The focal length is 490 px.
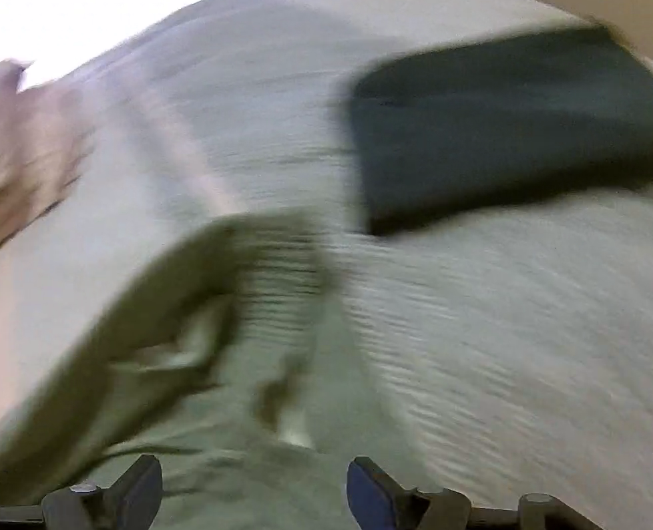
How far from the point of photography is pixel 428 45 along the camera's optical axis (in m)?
0.621

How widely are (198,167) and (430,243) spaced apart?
314 millimetres

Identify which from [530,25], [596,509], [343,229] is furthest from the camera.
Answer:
[530,25]

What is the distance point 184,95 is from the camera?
0.749m

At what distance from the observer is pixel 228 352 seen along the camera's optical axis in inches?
12.41

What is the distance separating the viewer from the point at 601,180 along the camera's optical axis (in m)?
0.365

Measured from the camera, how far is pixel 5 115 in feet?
2.012

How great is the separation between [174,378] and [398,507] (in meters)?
0.243

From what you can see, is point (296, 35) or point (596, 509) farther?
point (296, 35)

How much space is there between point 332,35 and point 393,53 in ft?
0.489

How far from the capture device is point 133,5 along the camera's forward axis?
1.344 metres

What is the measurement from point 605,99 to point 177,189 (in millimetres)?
472

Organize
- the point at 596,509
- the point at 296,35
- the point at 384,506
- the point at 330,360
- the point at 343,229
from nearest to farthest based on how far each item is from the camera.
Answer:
1. the point at 384,506
2. the point at 596,509
3. the point at 330,360
4. the point at 343,229
5. the point at 296,35

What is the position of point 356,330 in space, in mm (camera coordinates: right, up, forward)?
(20, -43, 327)

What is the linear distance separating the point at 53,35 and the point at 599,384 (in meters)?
1.631

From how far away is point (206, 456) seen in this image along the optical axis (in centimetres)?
26.8

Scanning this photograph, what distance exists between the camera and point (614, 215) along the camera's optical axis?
0.348 metres

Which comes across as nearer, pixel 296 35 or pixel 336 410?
pixel 336 410

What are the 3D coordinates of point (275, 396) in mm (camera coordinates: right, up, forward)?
(-30, -77, 285)

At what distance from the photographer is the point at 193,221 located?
0.494 m

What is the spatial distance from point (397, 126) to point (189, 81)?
46.6 centimetres

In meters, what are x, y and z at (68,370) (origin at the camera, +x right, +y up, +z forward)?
(-0.152, -0.059, 0.260)
